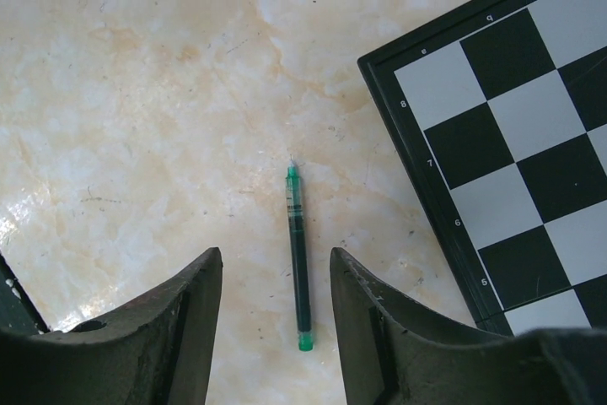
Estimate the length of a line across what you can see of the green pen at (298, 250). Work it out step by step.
True size ~ 12.1 cm
Endpoints: (291, 160), (306, 350)
Apparent size = sqrt((306 - 291)**2 + (350 - 160)**2) = 191 px
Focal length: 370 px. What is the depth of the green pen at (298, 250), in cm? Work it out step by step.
Depth = focal length * true size / apparent size = 370 * 12.1 / 191 = 23.4 cm
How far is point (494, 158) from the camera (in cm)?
19.1
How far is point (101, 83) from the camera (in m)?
0.25
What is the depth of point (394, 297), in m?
0.09
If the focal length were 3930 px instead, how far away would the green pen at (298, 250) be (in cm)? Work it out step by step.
Depth = focal length * true size / apparent size = 3930 * 12.1 / 191 = 249.0 cm
